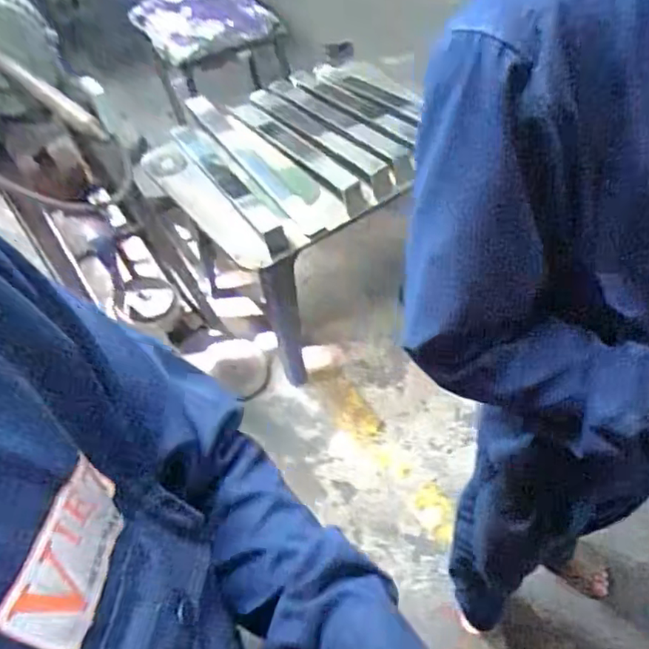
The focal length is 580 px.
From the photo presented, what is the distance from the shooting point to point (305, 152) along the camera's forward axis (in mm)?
1695

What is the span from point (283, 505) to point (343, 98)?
1.583 m

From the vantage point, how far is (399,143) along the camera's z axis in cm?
162.2

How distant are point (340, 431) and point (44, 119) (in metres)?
1.004

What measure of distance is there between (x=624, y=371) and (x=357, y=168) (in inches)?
48.95

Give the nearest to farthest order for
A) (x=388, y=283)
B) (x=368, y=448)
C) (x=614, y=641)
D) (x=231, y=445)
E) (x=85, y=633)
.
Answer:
(x=85, y=633)
(x=231, y=445)
(x=614, y=641)
(x=368, y=448)
(x=388, y=283)

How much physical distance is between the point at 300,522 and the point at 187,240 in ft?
6.714

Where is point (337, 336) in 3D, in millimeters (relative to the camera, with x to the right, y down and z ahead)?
(63, 54, 2008)

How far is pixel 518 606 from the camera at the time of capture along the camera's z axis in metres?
1.330

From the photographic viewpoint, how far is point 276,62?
2044 millimetres

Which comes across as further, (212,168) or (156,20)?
(156,20)

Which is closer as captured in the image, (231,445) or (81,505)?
(81,505)

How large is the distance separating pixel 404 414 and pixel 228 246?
2.250ft

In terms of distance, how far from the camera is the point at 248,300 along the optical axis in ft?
7.029

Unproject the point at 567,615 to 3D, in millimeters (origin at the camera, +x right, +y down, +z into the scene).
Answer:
(605, 729, 1284)

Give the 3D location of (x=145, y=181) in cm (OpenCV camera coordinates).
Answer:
(-44.5, -35.9, 178.4)

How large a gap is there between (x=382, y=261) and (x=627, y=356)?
5.586 feet

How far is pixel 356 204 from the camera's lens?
60.93 inches

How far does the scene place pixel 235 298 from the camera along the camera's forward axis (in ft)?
7.090

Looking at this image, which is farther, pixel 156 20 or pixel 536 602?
pixel 156 20

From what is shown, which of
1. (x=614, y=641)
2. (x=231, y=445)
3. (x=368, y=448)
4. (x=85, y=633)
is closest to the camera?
(x=85, y=633)

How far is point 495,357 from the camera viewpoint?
1.470 ft

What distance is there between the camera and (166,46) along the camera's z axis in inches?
82.40
